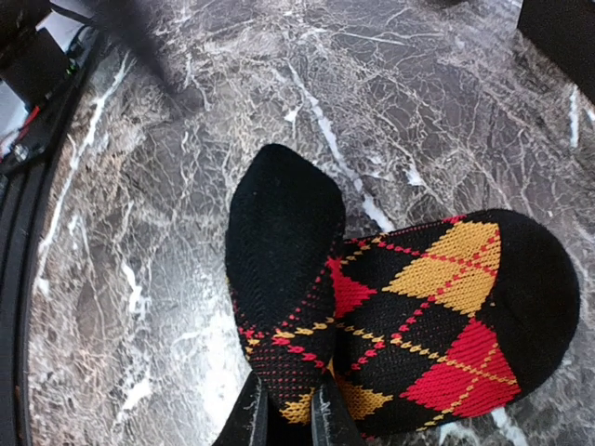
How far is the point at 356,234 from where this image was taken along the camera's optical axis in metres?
0.12

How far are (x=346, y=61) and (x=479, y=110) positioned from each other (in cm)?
8.3

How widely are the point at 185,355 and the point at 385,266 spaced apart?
0.08 metres

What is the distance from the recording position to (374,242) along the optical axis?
11.2 centimetres

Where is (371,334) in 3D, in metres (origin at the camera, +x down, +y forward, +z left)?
(0.036, 0.097, -0.027)

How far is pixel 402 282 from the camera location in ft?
0.33

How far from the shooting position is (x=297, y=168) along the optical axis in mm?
87

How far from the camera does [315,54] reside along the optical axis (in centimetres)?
18.3

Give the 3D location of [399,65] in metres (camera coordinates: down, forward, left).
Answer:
(-0.094, 0.165, -0.066)

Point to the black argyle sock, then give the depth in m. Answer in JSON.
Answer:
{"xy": [418, 325], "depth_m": 0.095}

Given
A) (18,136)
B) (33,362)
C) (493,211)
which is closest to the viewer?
(493,211)

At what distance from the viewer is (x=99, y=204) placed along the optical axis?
0.533 feet

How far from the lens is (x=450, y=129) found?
0.14 m

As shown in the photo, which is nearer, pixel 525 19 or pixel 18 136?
pixel 525 19

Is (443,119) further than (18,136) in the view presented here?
No

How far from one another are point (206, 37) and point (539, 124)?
24.3 cm

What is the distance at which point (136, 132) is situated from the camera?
0.18 metres

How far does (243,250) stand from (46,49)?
0.928ft
